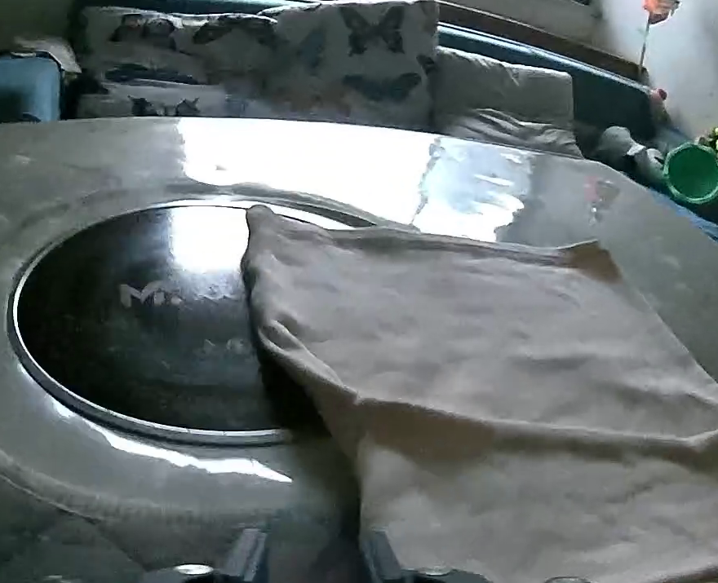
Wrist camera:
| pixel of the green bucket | (693, 170) |
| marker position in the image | Not in view |
